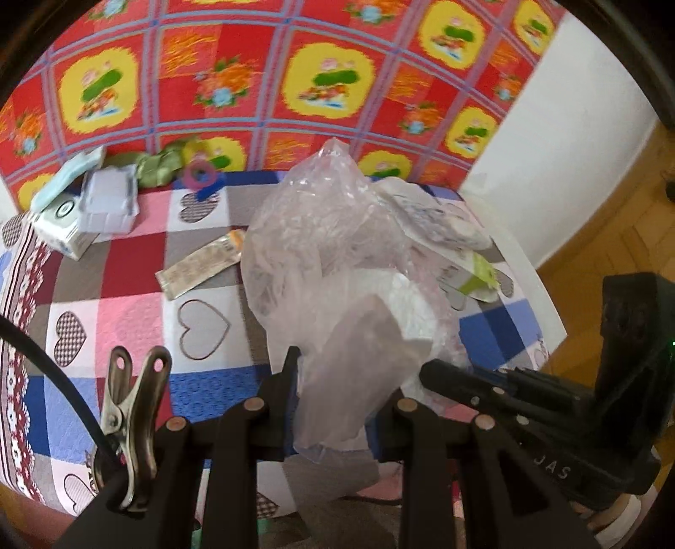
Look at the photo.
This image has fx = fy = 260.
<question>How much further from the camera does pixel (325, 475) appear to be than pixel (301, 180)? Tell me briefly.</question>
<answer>3.7 centimetres.</answer>
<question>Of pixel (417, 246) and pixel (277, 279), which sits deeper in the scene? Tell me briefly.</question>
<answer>Pixel (417, 246) is deeper.</answer>
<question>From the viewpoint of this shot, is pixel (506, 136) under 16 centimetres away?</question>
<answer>No</answer>
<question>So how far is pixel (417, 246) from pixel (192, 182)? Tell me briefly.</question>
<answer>About 28.5 centimetres.</answer>
